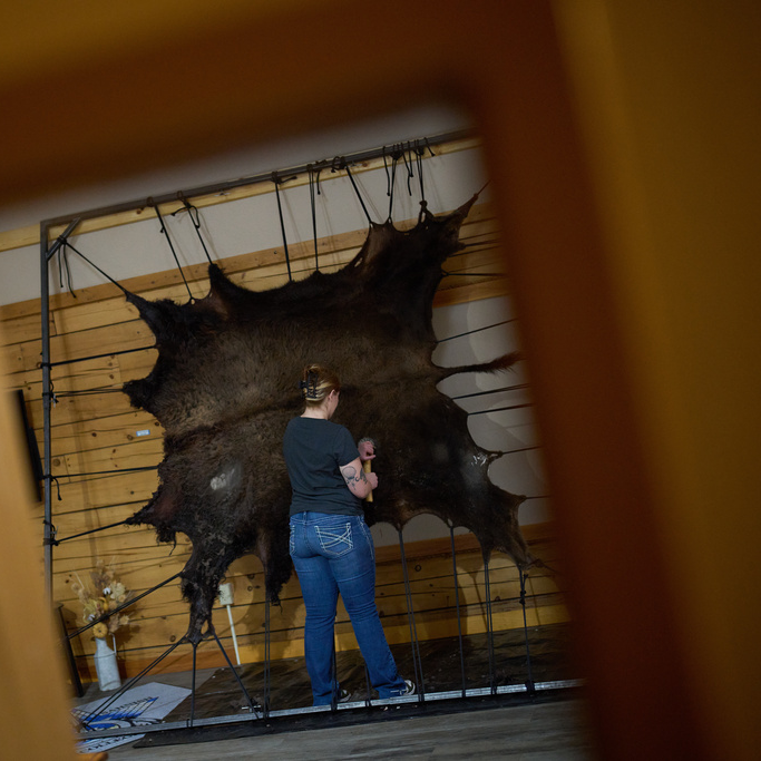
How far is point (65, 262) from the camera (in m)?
9.269
